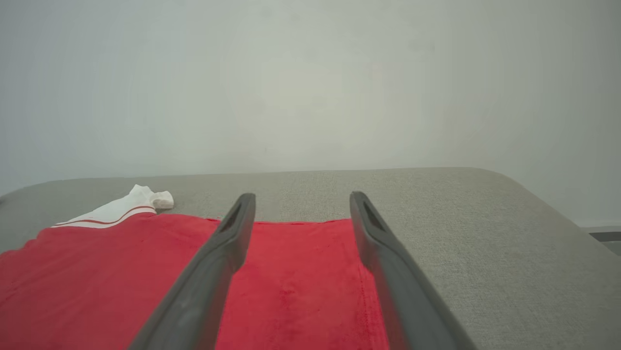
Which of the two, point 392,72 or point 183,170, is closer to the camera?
point 392,72

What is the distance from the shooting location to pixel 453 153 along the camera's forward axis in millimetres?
583

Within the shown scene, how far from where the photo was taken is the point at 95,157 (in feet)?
2.091

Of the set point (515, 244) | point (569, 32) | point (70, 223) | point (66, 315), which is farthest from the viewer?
point (569, 32)

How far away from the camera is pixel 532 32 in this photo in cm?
45.2

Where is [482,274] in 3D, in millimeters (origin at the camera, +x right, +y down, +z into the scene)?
(164, 77, 224)

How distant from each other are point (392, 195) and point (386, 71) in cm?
31.2

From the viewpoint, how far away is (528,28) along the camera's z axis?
0.449 m

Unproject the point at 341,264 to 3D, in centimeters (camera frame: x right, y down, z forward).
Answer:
(3.0, 7.0, 23.7)

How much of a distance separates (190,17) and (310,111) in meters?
0.315

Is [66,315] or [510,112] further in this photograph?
[510,112]

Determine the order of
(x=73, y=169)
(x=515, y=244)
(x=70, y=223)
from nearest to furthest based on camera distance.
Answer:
1. (x=515, y=244)
2. (x=70, y=223)
3. (x=73, y=169)

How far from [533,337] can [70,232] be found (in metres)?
0.488

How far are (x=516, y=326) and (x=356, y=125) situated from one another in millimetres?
474

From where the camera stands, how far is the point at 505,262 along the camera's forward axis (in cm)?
23.5

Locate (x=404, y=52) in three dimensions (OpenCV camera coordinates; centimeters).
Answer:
(19.4, -29.5, 49.0)

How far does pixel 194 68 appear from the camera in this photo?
527 mm

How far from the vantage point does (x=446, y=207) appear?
320mm

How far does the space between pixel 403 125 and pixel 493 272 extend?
41.2 centimetres

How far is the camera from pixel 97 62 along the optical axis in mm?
529

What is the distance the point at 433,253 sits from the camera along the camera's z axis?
0.249 meters

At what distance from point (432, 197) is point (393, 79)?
0.306 meters
